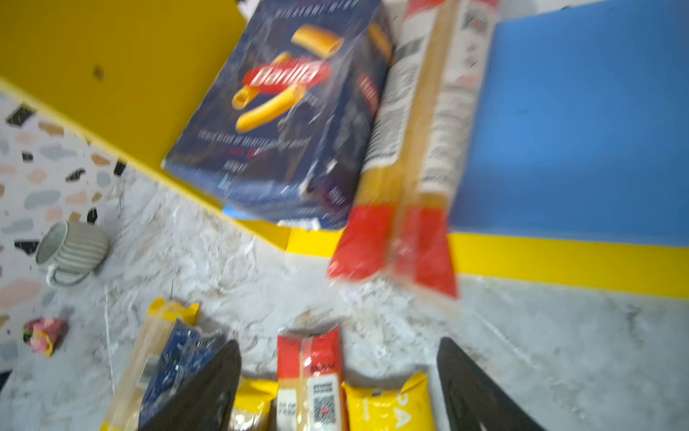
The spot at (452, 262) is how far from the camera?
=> around 5.4 in
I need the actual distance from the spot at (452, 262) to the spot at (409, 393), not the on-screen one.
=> around 7.0 in
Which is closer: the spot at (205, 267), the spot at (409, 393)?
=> the spot at (409, 393)
